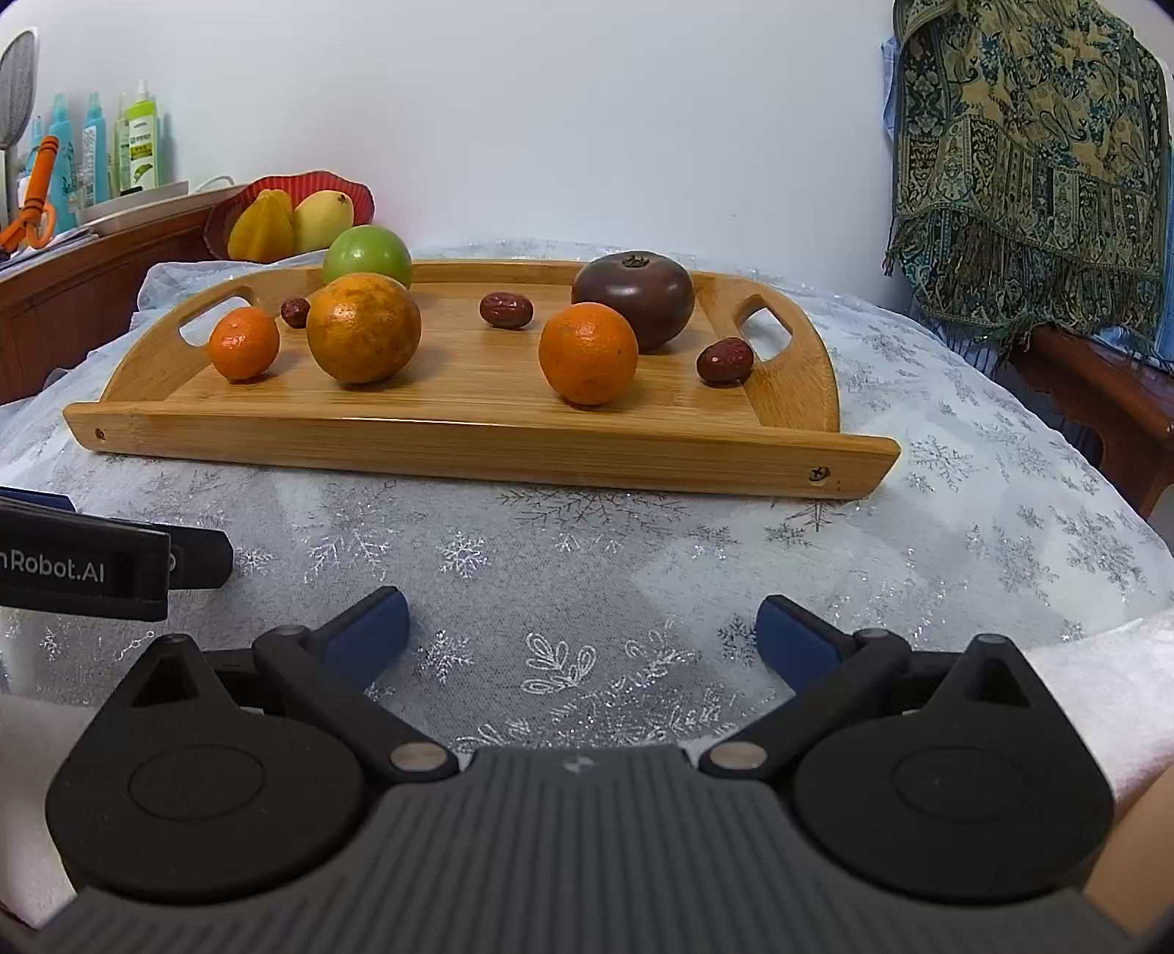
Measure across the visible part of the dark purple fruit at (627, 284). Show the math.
Real span ≈ 5.9 cm
Endpoints: (594, 260), (684, 325)
Span in pixels = √((684 - 594)² + (325 - 260)²) = 111 px
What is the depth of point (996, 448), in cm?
25.1
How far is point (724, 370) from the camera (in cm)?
25.0
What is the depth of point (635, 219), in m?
0.685
